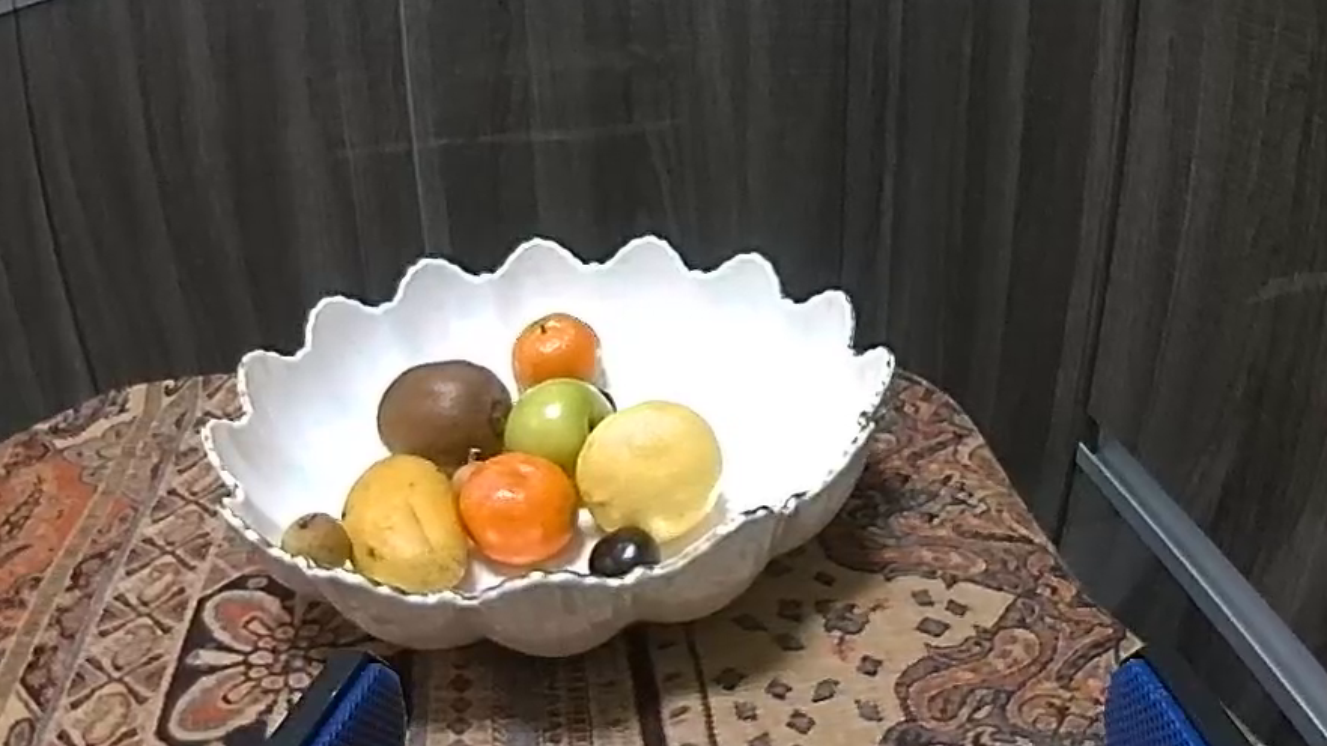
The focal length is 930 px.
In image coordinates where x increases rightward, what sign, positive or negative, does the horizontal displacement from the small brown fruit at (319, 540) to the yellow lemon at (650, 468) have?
positive
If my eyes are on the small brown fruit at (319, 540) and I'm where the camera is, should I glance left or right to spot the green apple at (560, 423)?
right
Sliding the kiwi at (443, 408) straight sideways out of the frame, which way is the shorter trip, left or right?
left
